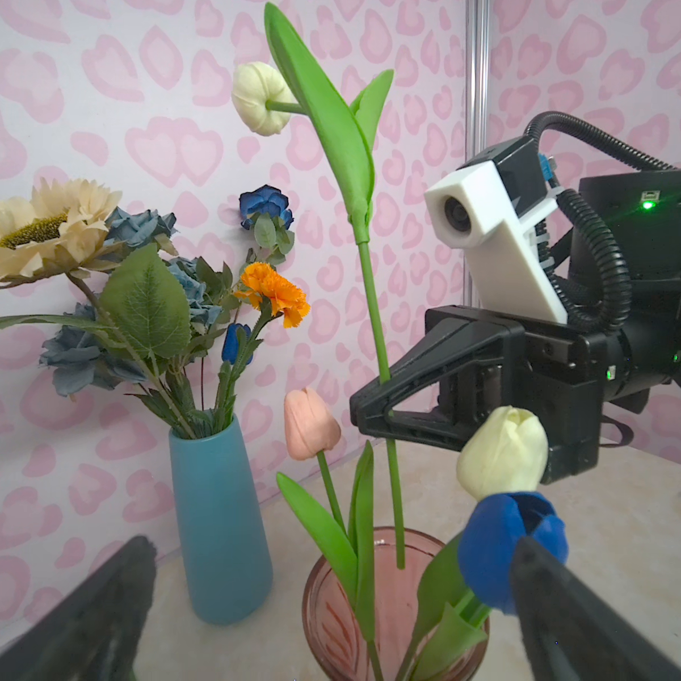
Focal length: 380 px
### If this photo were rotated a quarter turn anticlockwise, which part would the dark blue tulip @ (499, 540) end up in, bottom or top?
top

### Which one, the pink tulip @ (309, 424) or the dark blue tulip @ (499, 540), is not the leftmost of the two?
the dark blue tulip

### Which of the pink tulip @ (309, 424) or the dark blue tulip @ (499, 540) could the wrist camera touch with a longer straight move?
the pink tulip

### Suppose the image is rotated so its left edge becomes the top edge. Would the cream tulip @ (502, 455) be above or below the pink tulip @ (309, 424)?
below

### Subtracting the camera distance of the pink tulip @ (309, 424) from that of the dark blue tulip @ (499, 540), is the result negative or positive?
negative

